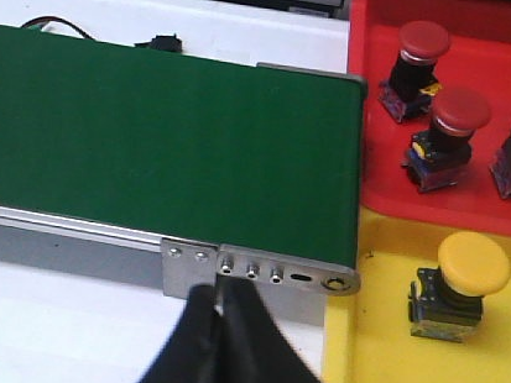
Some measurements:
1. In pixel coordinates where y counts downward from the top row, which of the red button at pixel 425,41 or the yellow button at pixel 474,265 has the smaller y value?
the red button
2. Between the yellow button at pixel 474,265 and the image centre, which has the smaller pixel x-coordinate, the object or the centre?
the centre
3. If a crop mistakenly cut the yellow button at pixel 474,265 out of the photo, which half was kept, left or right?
left
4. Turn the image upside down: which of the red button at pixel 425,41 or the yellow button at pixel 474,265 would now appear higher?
the yellow button
